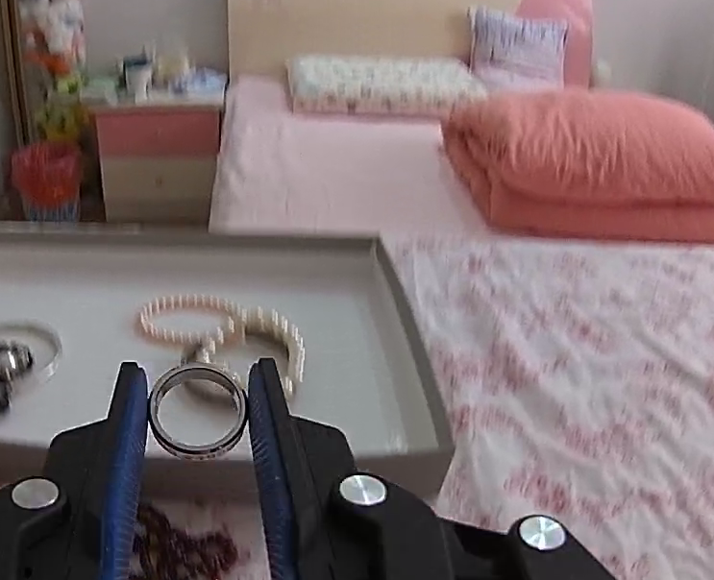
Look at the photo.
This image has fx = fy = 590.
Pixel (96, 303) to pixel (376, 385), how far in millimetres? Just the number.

192

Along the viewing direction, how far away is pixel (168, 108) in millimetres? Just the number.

1852

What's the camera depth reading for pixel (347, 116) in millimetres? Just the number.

1773

